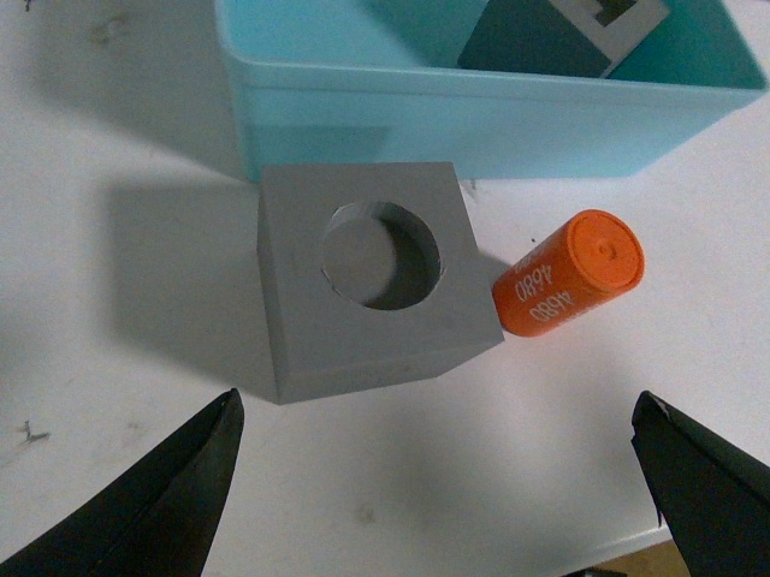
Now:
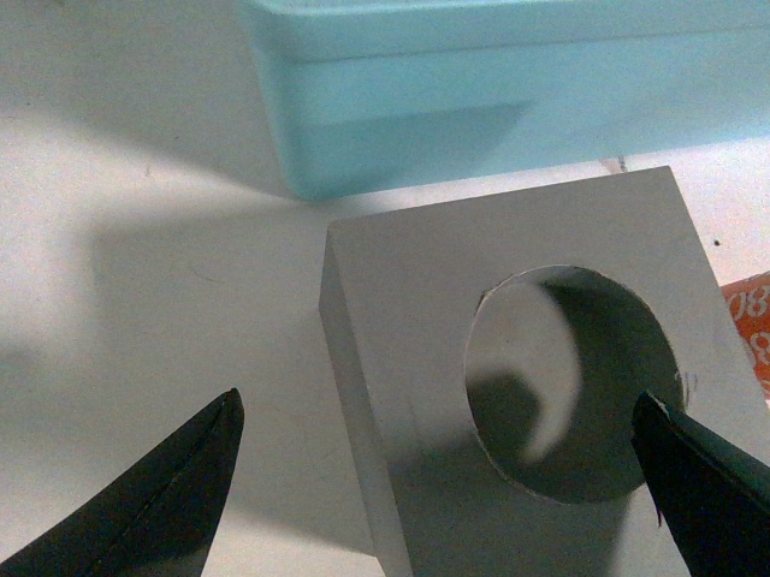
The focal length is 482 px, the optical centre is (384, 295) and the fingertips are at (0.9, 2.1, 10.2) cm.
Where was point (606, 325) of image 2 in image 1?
[413, 243]
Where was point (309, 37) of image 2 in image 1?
[259, 75]
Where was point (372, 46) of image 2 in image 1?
[295, 83]
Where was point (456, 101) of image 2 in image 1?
[346, 121]
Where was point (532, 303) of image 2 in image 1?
[372, 228]
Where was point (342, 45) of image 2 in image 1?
[277, 80]
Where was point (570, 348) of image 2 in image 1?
[392, 255]
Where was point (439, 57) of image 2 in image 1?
[335, 94]
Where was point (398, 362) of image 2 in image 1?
[288, 231]
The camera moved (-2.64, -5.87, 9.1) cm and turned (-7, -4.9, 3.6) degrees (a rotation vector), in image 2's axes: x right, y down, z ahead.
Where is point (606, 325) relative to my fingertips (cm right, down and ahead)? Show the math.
Same point in image 1: (413, 243)
Lens distortion: small
Without the rotation = (413, 243) rotated by (7, 4.9, -3.6) degrees = (450, 178)
Parallax in x = 450 - 606 = -156 px
Pixels from centre = 450 - 384 = 66 px
Depth = (focal length * move right - pixels from centre * move ahead) / parallax = (482 * (-2.64) - 66 * 9.1) / (-156) = (-1272.48 - 600.6) / (-156) = -1873.08 / (-156) = 12.0 cm
Right of the camera = (x - centre x) * depth / focal length = (606 - 384) * 12.0 / 482 = 5.5 cm
Down from the camera = (y - centre y) * depth / focal length = (325 - 295) * 12.0 / 482 = 0.7 cm
Offset = (right, down, depth) - fingertips = (5.5, 0.7, 12.0) - (0.9, 2.1, 10.2) = (4.6, -1.4, 1.8) cm
Between the fingers? no
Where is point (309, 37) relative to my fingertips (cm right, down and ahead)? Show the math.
Same point in image 1: (259, 75)
Lens distortion: small, but the shift is too small to rely on once the turn is undone
Estimated depth ≈ 9.5 cm
Right of the camera = (x - centre x) * depth / focal length = (309 - 384) * 9.5 / 482 = -1.5 cm
Down from the camera = (y - centre y) * depth / focal length = (37 - 295) * 9.5 / 482 = -5.1 cm
Offset = (right, down, depth) - fingertips = (-1.5, -5.1, 9.5) - (0.9, 2.1, 10.2) = (-2.4, -7.2, -0.7) cm
Between the fingers? no
